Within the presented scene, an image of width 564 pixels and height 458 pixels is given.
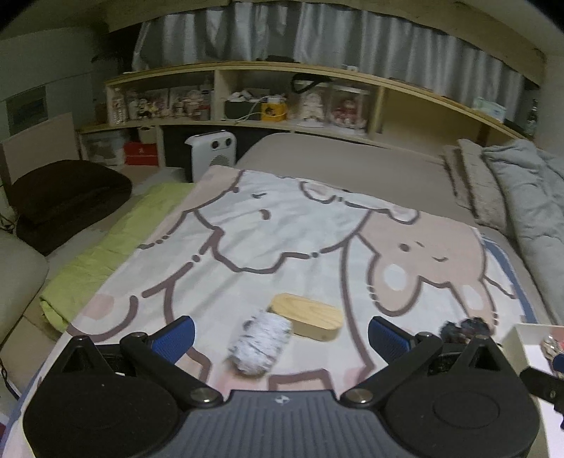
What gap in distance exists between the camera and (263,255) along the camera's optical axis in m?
0.41

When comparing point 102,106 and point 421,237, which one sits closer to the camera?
point 421,237

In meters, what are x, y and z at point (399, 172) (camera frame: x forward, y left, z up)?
(0.822, -0.414, 0.295)

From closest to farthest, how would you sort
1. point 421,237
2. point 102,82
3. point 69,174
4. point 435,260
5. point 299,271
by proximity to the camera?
point 299,271
point 435,260
point 421,237
point 69,174
point 102,82

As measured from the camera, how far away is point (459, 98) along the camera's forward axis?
95.9 centimetres

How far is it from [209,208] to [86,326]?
319 millimetres

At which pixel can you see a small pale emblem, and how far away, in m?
(282, 399), 0.059 m

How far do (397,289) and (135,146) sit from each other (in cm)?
147.4

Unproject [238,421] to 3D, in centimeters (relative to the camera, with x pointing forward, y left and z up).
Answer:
(5.1, 1.0, -3.8)

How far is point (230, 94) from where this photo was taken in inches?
42.85

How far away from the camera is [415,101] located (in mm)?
1016

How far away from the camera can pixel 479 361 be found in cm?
7.4

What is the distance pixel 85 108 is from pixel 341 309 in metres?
2.53

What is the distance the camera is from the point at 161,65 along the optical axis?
44.76 inches

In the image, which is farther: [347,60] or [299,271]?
[347,60]

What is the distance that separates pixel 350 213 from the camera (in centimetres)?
54.2

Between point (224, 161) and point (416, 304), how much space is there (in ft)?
3.15

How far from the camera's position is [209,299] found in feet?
1.06
